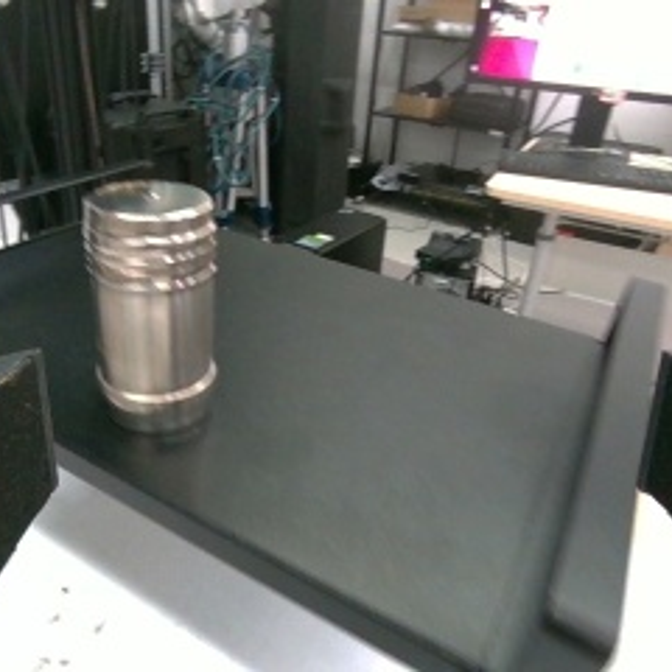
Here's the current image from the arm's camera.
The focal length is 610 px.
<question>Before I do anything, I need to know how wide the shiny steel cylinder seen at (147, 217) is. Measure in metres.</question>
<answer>0.037 metres</answer>
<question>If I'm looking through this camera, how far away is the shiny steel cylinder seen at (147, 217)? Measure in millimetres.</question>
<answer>179 millimetres</answer>
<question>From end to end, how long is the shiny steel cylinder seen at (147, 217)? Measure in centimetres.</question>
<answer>8.6 centimetres</answer>
